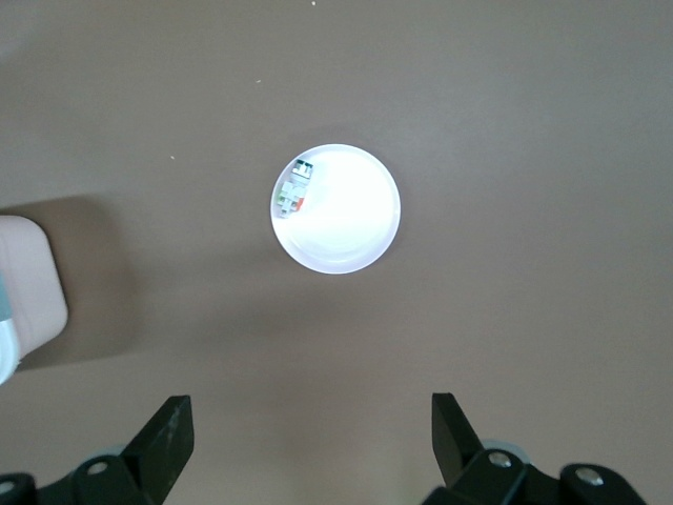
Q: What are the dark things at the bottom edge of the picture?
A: Black gripper fingers
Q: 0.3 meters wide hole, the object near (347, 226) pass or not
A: Yes.
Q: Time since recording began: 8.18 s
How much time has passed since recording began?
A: 8.18 s
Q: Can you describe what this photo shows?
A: A plain grey-brown surface is seen from above, with a round white dish near the middle holding a small clear and white piece with green and red parts. A pale, rounded object with a blue-grey patch is partly visible at the left edge and casts a shadow. Two black gripper fingers reach in from the bottom.
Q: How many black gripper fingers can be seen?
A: Two
